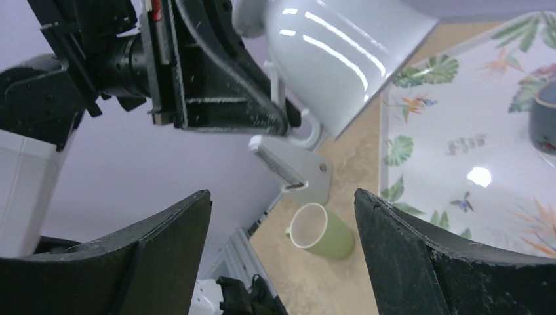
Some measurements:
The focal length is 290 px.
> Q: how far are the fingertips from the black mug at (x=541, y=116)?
0.379 m.
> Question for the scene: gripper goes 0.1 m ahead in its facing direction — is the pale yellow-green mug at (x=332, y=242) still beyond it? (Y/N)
Y.
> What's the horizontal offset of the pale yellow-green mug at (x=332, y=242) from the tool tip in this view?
0.086 m to the right.
